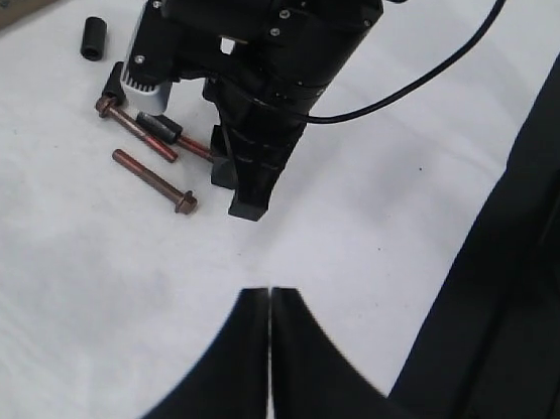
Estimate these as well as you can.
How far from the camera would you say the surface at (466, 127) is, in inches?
Relative to the camera, the surface at (466, 127) sits at a depth of 20.4 in.
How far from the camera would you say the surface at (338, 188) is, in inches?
Relative to the camera, the surface at (338, 188) sits at a depth of 17.1 in.
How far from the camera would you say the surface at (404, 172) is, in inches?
Relative to the camera, the surface at (404, 172) sits at a depth of 18.3 in.
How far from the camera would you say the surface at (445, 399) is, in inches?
Relative to the camera, the surface at (445, 399) sits at a depth of 15.2 in.
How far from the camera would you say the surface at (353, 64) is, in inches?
Relative to the camera, the surface at (353, 64) sits at a depth of 19.8 in.
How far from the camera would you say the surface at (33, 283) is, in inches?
Relative to the camera, the surface at (33, 283) sits at a depth of 12.7 in.
